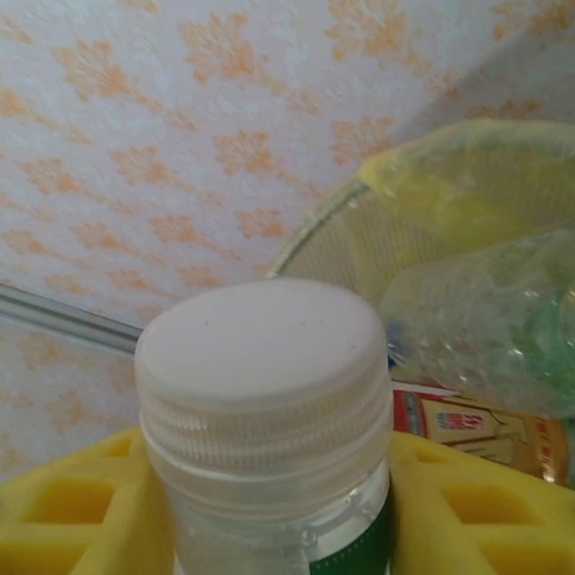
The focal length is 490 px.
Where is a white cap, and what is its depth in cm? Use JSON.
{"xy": [266, 387], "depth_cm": 6.3}
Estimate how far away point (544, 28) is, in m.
0.276
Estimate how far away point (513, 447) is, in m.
0.196
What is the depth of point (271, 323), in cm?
7.6
